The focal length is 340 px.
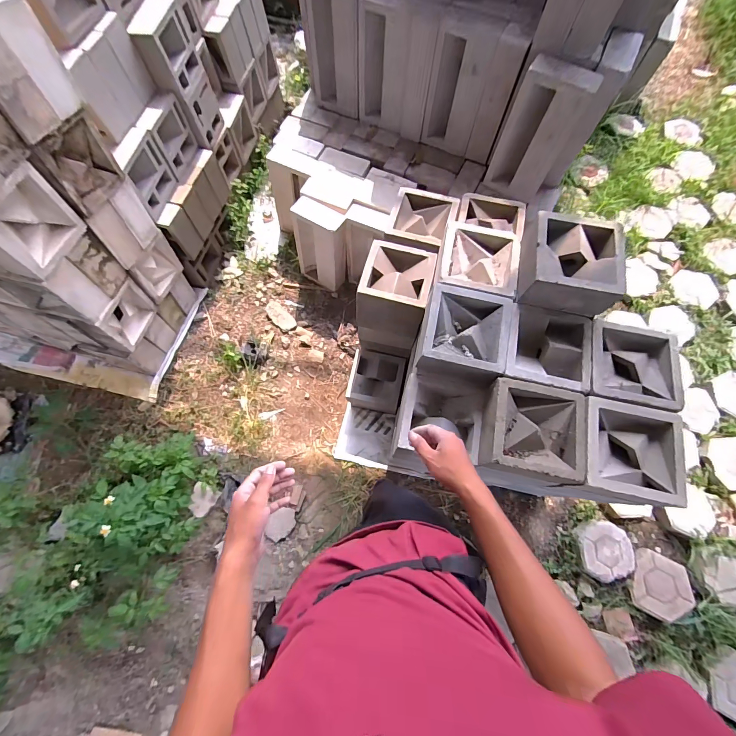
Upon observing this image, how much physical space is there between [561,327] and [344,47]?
132.0 centimetres

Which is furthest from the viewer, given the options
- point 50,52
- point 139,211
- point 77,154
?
point 139,211

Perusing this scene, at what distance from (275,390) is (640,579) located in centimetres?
154.6

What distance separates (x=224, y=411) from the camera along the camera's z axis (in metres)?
1.440

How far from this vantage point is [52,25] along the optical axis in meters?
0.903

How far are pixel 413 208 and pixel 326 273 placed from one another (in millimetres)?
578

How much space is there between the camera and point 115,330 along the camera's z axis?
1178 millimetres

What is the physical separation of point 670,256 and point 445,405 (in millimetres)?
1493

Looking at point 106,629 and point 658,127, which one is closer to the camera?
point 106,629

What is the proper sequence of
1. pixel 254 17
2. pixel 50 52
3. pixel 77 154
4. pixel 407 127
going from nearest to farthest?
pixel 50 52 < pixel 77 154 < pixel 407 127 < pixel 254 17

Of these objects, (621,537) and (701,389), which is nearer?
(621,537)

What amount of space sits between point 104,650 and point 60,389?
97.2 cm

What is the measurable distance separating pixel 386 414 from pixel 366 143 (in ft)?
3.747

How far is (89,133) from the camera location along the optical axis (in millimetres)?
944

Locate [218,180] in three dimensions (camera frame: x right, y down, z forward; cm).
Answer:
(-64.6, -81.2, 147.4)

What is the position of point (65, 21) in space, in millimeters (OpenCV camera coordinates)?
(-820, -938, 924)

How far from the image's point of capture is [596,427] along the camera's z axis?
74.9 centimetres

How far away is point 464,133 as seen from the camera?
4.294 ft

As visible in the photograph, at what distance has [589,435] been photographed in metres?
0.748

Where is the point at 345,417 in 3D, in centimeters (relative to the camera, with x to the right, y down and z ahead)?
(-9.6, 21.1, 146.5)

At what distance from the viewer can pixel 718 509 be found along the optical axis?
1314 mm

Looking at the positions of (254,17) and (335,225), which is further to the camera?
(254,17)

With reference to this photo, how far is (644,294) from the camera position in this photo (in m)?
1.545
